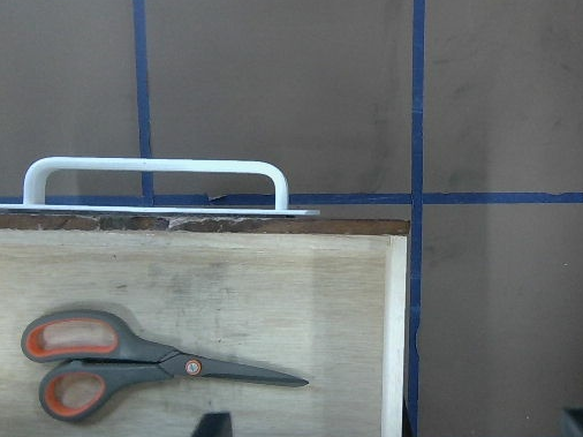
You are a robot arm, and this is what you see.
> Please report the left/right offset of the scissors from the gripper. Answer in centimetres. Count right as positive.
-18.4
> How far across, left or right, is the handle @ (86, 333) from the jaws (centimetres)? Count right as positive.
-19.7
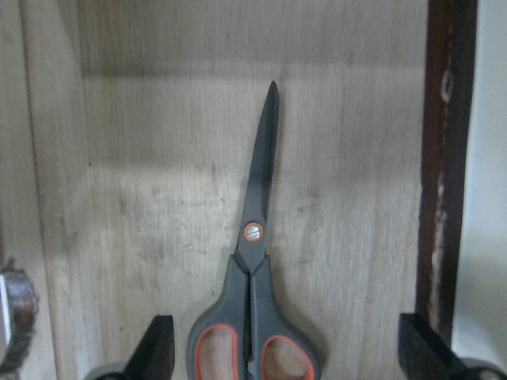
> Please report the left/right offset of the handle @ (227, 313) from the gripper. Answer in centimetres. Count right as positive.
-2.8
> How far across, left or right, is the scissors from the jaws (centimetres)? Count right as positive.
-1.8
